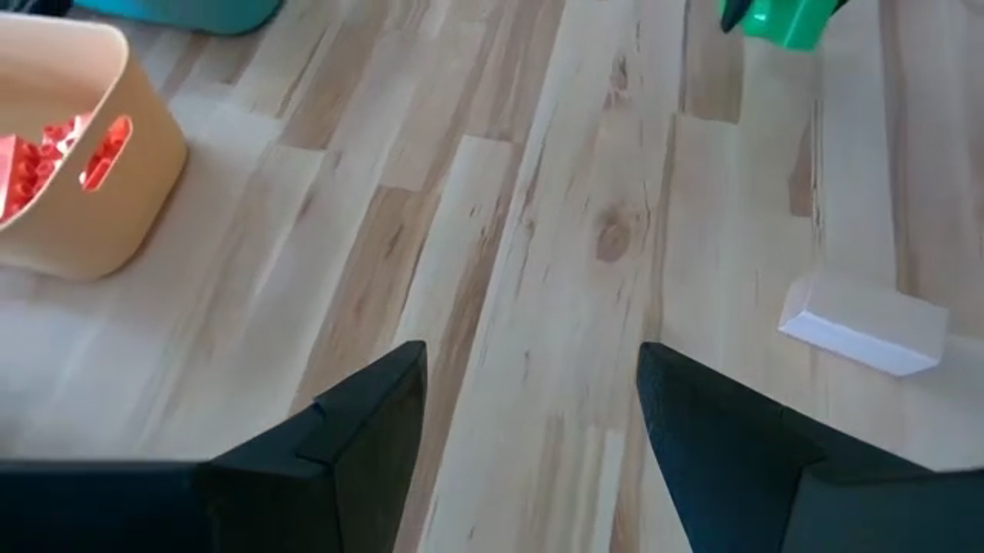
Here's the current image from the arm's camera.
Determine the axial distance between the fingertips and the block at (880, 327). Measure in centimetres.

11.6 cm

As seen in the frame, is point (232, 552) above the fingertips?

no

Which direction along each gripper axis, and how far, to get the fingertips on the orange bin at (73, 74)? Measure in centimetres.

left 28.8 cm, up 7.3 cm and forward 25.3 cm

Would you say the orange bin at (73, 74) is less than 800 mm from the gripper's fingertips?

yes

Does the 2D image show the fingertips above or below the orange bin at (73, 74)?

below

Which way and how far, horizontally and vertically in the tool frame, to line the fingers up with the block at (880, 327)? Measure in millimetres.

right 172 mm and down 45 mm

